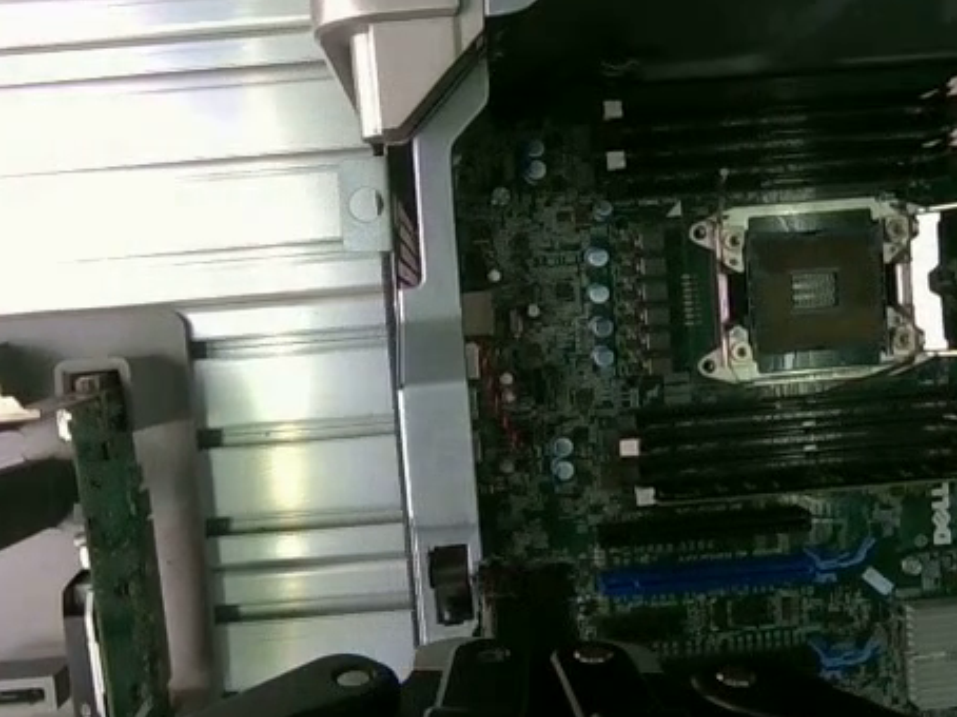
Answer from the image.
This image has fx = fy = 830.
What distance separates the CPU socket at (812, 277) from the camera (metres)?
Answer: I'd say 0.348 metres.
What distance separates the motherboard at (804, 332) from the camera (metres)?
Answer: I'd say 0.349 metres.
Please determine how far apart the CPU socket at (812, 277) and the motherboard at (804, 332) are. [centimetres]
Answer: The distance is about 2.3 centimetres.
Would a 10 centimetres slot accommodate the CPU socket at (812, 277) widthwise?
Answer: Yep.
